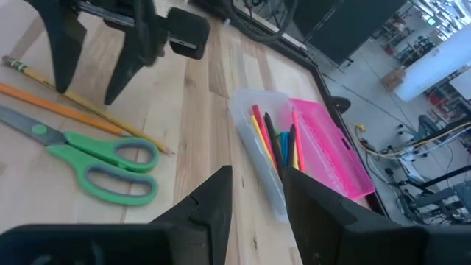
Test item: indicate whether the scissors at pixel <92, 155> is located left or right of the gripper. Left, judging by the image.
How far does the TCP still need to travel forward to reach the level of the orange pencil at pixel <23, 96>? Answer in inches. Roughly 5.0 inches.
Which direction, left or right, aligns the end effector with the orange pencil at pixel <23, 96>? Left, that's it.
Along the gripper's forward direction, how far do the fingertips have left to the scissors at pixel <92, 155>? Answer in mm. Around 110 millimetres to go.
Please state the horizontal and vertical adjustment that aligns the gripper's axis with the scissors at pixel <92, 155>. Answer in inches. The gripper should go 5.8 inches left and 1.7 inches down.
